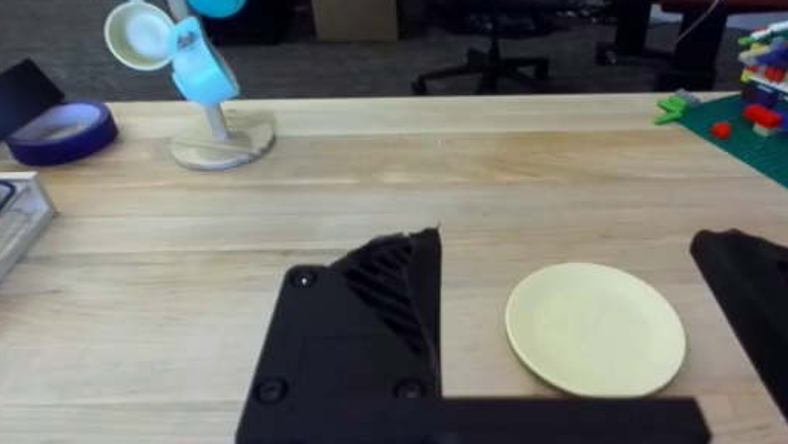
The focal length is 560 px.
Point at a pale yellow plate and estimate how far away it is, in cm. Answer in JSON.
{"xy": [593, 324], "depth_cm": 37.5}
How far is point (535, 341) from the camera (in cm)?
36.6
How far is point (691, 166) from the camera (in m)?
0.54
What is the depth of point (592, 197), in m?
0.50
